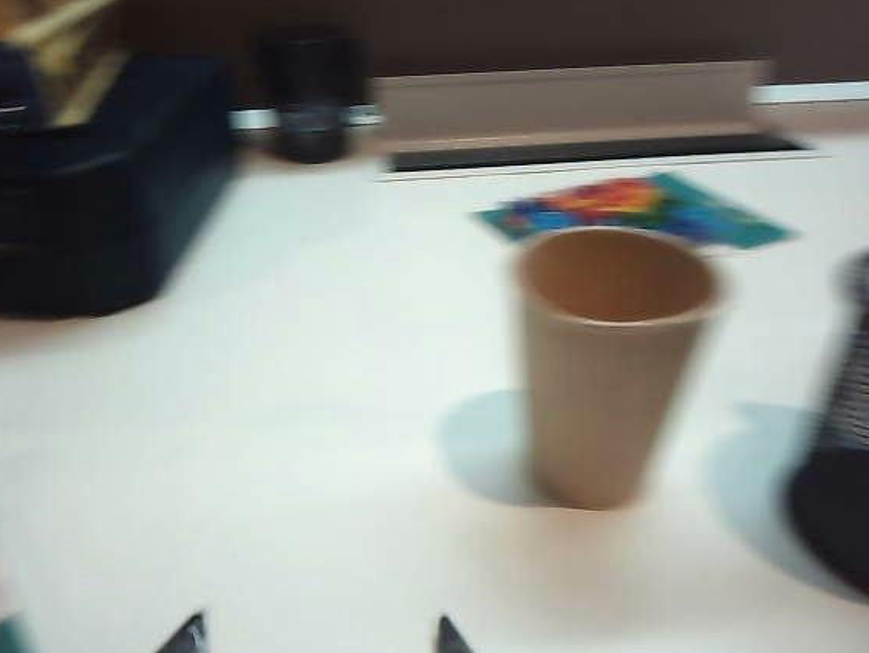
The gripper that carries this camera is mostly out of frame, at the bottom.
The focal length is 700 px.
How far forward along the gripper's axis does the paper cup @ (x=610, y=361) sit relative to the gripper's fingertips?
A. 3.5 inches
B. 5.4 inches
B.
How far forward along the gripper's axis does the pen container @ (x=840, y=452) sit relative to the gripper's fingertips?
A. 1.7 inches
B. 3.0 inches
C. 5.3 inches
C.
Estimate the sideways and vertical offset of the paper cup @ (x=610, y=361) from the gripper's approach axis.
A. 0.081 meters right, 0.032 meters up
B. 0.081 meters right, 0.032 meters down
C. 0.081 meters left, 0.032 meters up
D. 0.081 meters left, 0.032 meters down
B.
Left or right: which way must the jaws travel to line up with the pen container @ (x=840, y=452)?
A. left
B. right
B.
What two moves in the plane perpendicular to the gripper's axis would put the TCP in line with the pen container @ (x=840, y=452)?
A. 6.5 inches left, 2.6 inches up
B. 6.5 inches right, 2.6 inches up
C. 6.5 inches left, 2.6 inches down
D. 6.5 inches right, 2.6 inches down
D.
